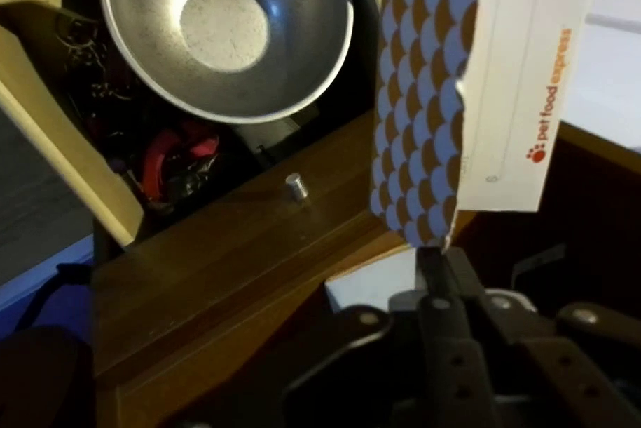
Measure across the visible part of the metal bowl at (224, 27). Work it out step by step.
Physical size ~ 18.1 cm
Edge pixels: (118, 47), (347, 47)
Apparent size = 347 - 118 = 229 px
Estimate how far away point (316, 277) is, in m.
0.34
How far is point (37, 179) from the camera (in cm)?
126.8
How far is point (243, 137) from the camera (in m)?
0.52
